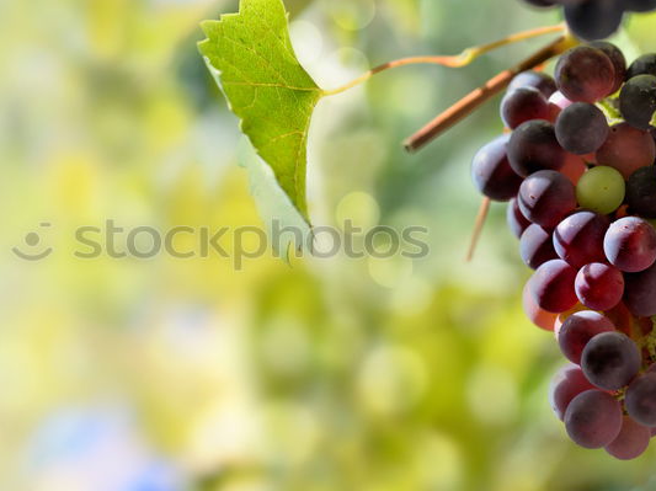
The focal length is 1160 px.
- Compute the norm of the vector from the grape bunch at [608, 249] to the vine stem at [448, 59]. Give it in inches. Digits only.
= 4.8
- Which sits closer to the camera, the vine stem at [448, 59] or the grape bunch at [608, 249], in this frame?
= grape bunch
